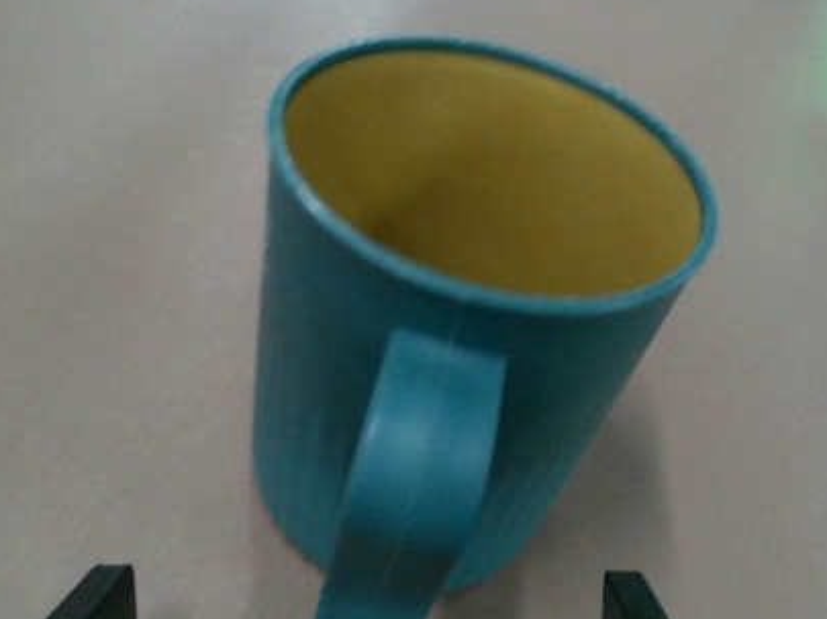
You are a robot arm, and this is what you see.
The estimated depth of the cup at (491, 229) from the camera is 188 mm.
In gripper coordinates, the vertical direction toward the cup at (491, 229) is up.
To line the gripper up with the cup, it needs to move 26 mm to the right.
